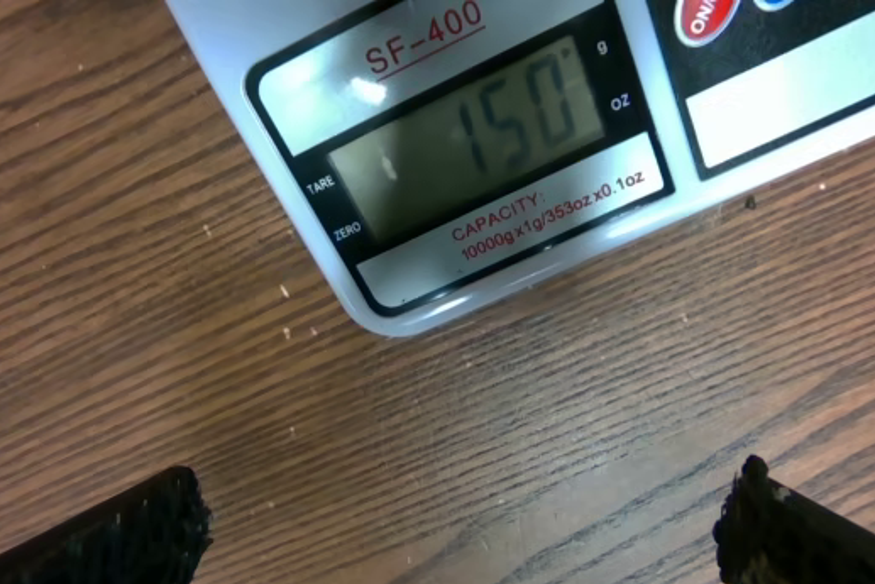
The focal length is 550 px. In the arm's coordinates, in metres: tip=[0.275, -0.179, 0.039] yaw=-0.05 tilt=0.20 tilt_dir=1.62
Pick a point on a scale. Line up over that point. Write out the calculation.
Scale: at (484, 136)
Going straight down, the gripper lands at: (476, 389)
Offset right in the image ≈ 0.002 m
Offset up in the image ≈ 0.062 m
Image right, in the arm's axes = (cos(yaw), sin(yaw)) = (cos(-0.05), sin(-0.05)) = (0.999, -0.050)
Image up, in the arm's axes = (-sin(yaw), cos(yaw)) = (0.050, 0.999)
Move = offset right * image right + offset up * image up = 0.002 * (0.999, -0.050) + 0.062 * (0.050, 0.999) = (0.005, 0.062) m
New position = tip + move = (0.275, -0.179) + (0.005, 0.062) = (0.280, -0.117) m
Distance to move = sqrt(0.005^2 + 0.062^2) = 0.062 m
Already lined up (within 0.02 m)? 0.062 >= 0.02, so no
